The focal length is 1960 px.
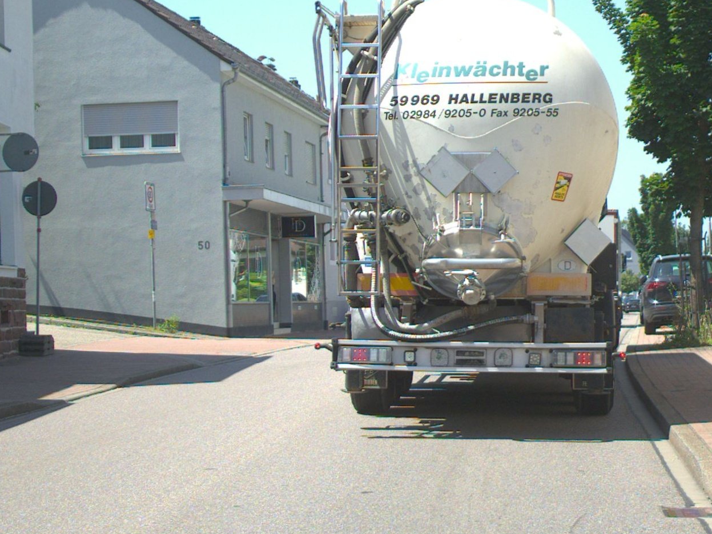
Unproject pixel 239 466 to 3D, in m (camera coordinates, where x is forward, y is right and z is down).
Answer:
(14.28, -0.85, 1.44)

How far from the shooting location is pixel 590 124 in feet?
52.7

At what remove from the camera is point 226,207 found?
4822cm

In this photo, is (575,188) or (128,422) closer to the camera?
(575,188)

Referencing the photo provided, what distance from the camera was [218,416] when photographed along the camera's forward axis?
64.3ft

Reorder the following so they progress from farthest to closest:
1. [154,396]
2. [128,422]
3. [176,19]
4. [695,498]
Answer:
[176,19] > [154,396] > [128,422] > [695,498]

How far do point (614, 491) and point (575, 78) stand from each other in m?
4.38

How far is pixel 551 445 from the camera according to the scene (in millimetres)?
15890

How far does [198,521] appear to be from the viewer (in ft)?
36.8

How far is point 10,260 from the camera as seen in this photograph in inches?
1225

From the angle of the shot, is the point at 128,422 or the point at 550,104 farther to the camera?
the point at 128,422

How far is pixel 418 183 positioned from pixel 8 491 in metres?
4.50

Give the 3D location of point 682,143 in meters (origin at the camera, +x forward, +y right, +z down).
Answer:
(30.52, 5.12, -1.92)

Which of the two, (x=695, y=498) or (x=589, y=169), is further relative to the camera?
(x=589, y=169)

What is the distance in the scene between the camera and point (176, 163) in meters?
48.4

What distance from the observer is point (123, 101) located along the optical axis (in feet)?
160

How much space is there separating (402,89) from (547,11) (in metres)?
1.38

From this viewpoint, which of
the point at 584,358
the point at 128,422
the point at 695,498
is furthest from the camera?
the point at 128,422

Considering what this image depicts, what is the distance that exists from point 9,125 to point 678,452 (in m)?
19.3

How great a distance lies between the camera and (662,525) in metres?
11.3

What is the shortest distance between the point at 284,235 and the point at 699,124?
2582 centimetres

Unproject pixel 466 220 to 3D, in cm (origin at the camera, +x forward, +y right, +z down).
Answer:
(1596, 90, -38)

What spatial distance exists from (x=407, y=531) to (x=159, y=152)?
1503 inches
